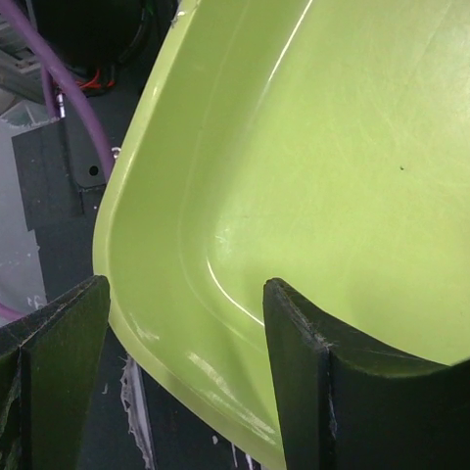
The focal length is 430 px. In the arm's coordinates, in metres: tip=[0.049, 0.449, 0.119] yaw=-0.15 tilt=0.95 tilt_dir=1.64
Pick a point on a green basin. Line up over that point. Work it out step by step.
Green basin: pixel (366, 154)
Going straight down, the gripper lands at: (245, 273)
Offset right in the picture ~ 0.069 m
Offset up in the picture ~ 0.067 m
Picture right, in the arm's axes = (cos(yaw), sin(yaw)) = (cos(-0.15), sin(-0.15)) = (0.989, -0.149)
Picture up, in the arm's axes = (-sin(yaw), cos(yaw)) = (0.149, 0.989)
Move = offset right * picture right + offset up * picture up = 0.069 * (0.989, -0.149) + 0.067 * (0.149, 0.989) = (0.078, 0.056) m
New position = tip + move = (0.049, 0.449) + (0.078, 0.056) = (0.127, 0.505) m
Length of the move = sqrt(0.078**2 + 0.056**2) = 0.096 m
Lined up before the move (within 0.02 m)? 0.096 >= 0.02, so no
